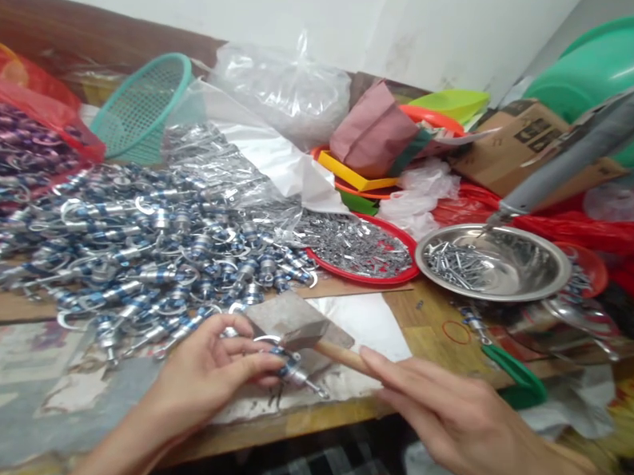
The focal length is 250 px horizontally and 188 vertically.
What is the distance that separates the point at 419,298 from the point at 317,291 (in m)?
0.172

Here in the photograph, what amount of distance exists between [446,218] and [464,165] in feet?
0.470

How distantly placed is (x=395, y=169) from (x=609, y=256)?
1.604 ft

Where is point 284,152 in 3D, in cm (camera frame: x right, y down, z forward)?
(-5.7, -20.6, 46.9)

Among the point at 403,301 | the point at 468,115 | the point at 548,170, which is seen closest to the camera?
the point at 548,170

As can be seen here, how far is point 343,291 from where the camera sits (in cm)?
37.0

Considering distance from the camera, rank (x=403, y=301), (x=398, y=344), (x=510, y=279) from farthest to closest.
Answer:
(x=510, y=279), (x=403, y=301), (x=398, y=344)

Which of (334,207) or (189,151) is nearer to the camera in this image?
(189,151)

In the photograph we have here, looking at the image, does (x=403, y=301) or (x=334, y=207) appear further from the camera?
(x=334, y=207)

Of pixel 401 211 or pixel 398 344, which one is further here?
pixel 401 211

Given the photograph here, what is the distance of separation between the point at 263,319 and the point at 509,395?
331 millimetres

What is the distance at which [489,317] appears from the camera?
1.262 ft

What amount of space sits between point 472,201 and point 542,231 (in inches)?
5.82

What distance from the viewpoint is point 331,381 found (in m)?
0.268

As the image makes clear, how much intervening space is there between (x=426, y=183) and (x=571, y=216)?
0.339m

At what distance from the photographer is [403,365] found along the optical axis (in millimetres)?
183

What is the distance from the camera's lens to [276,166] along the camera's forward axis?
17.37 inches

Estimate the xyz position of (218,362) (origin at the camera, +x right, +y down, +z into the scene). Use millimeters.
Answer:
(-82, 139, 212)

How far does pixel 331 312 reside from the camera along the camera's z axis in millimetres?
344

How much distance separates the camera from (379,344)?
0.315 m

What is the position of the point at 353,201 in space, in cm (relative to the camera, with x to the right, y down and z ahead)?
(8.4, -10.9, 58.0)

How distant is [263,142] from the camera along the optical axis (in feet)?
1.502

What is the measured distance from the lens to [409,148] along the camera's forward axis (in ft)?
1.390
